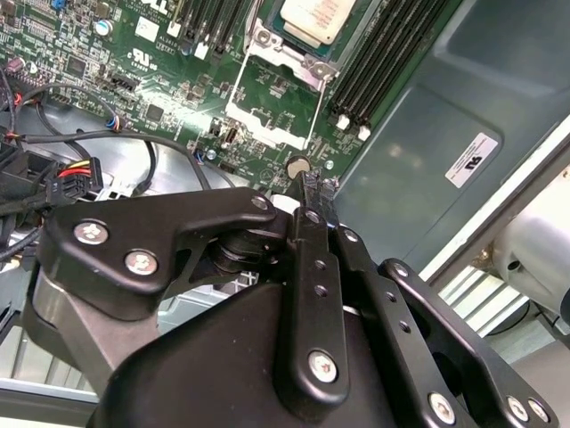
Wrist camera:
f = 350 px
**Can you tell how far pixel (256,366) is from the camera, in centimetres?**
6.7 centimeters

**Can you tell how far pixel (158,233) is from the camera, in centimetres?**
8.4 centimeters

**Can you tell how far pixel (145,142) is from the camera, in centimetres?**
28.2 centimeters

**Can you tell how far pixel (443,213) is from the camera, in centimetres?**
19.7 centimeters

**Can you tell how far pixel (118,173) is from the camera, in centimetres?**
30.6 centimeters

**Can you tell how far pixel (261,197) is from the camera, in centimetres?**
12.1 centimeters

